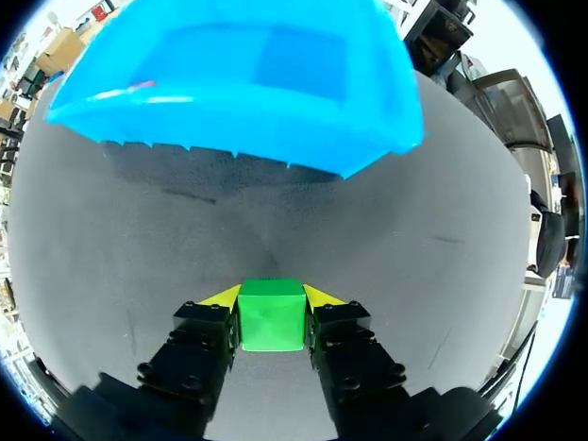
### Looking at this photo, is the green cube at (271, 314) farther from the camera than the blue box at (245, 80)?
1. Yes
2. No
2

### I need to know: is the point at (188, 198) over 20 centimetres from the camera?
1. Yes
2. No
2

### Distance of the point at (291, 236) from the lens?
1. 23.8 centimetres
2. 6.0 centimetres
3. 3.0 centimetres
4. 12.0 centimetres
4

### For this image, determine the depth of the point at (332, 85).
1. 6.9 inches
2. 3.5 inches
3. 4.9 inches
3

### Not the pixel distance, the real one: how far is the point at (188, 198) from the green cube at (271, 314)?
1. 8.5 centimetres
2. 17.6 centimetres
1

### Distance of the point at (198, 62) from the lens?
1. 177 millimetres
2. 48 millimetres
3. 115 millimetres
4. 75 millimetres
3

